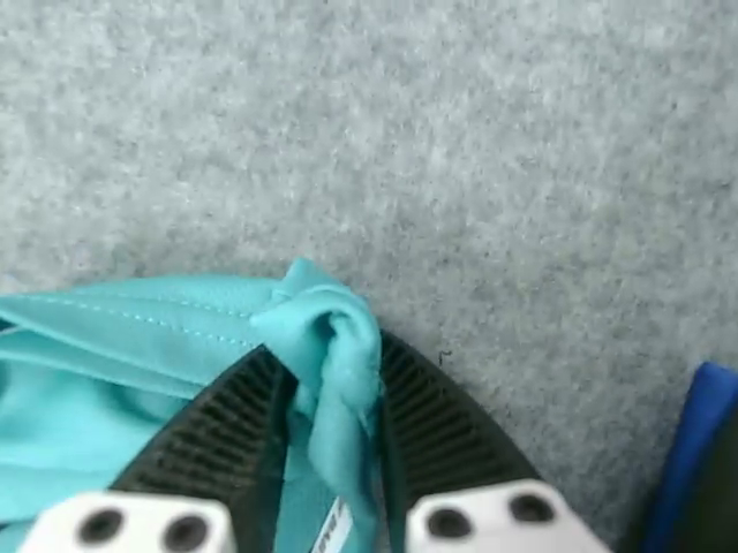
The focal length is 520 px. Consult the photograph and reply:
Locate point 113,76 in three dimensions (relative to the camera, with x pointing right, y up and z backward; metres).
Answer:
(-0.059, 0.046, -0.125)

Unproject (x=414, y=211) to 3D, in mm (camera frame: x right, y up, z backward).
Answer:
(12, 15, -128)

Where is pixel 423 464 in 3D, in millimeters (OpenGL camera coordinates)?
(10, -33, -89)

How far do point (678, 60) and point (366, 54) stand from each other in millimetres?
74

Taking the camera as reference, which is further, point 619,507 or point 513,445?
point 619,507

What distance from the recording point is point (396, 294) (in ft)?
0.425

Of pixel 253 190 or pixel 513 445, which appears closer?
pixel 513 445

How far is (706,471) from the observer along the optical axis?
121 millimetres

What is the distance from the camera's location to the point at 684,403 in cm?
13.2

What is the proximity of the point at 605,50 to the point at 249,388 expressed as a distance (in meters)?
0.112

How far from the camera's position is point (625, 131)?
12.6cm

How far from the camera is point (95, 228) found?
0.128 metres

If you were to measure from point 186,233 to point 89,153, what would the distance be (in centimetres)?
3.0

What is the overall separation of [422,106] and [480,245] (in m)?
0.036

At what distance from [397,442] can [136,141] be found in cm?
9.3

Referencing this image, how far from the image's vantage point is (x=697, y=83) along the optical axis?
12.5 cm

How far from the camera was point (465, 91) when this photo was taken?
125mm

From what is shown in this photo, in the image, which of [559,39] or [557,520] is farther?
[559,39]

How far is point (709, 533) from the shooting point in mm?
114

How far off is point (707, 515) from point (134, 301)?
13.7cm

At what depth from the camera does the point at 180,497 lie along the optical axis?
7.9cm
